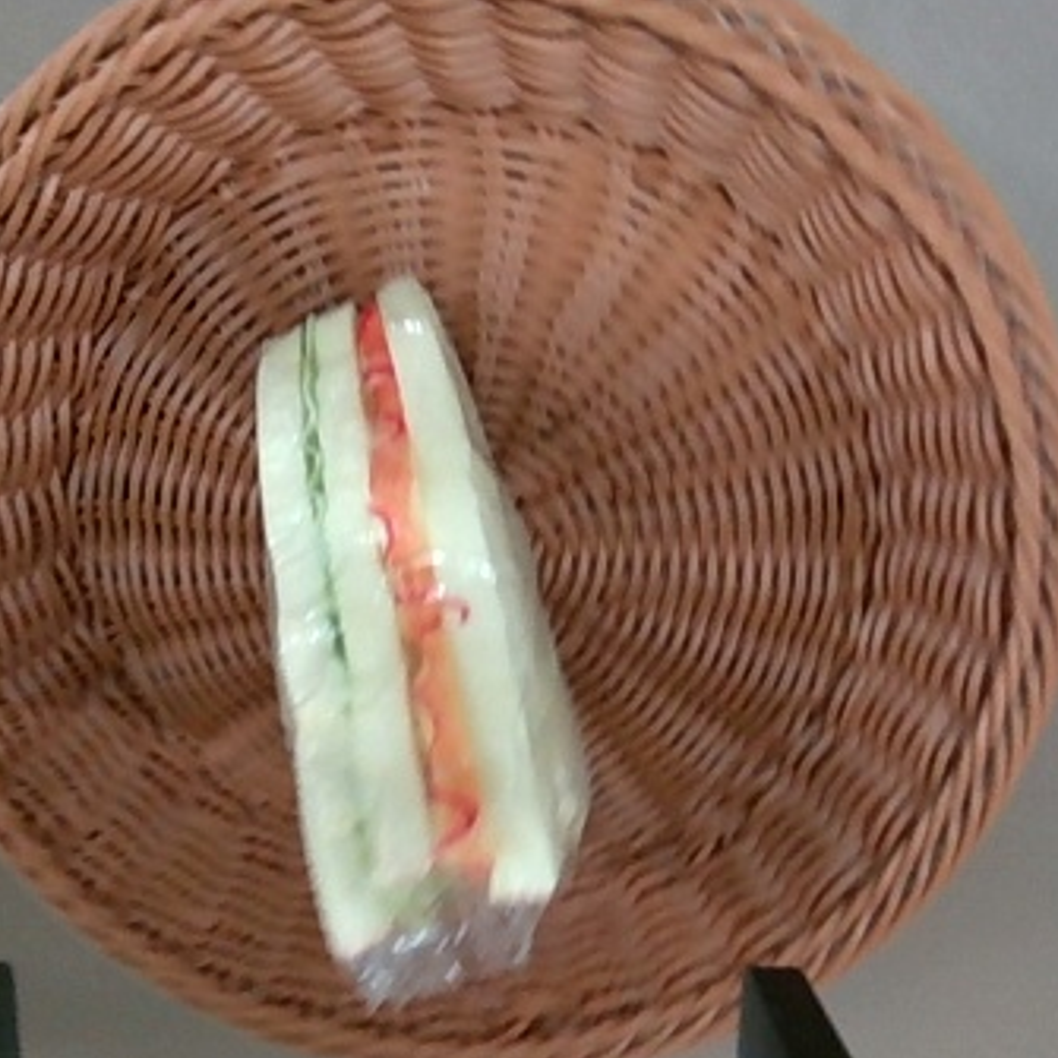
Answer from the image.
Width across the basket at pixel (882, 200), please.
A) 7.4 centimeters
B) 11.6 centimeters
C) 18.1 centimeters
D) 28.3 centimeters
D)
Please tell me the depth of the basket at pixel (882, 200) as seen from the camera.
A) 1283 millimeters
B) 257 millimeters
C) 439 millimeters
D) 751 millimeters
B)
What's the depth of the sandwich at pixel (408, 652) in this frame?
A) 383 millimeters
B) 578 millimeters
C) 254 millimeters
C)
